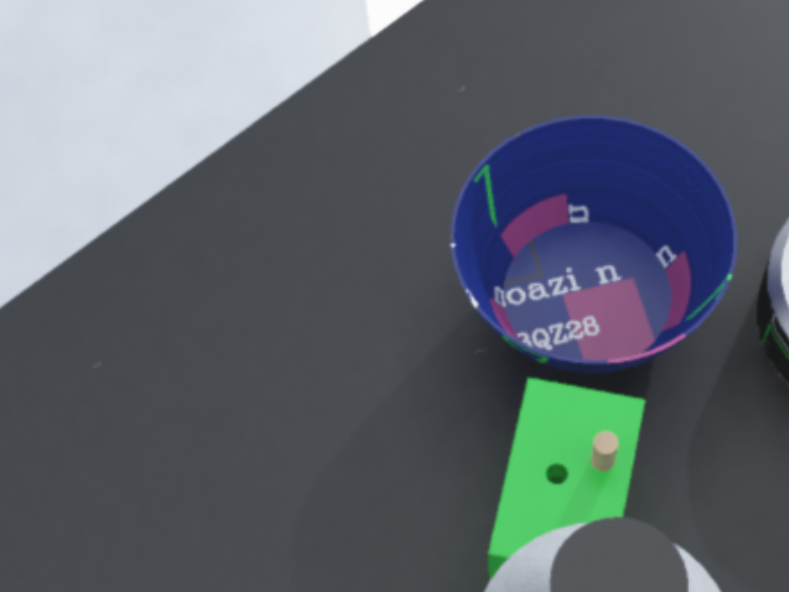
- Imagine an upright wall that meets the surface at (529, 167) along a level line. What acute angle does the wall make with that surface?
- About 21°
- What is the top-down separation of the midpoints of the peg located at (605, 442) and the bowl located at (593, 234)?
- About 8 centimeters
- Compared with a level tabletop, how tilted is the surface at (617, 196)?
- About 65°
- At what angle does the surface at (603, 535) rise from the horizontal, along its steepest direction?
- About 0°
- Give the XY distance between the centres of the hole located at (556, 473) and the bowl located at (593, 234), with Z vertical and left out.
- About 9 centimeters
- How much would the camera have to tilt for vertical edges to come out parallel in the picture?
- About 61°
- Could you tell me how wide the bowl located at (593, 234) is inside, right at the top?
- About 10 centimeters
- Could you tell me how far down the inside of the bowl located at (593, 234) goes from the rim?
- About 4 centimeters
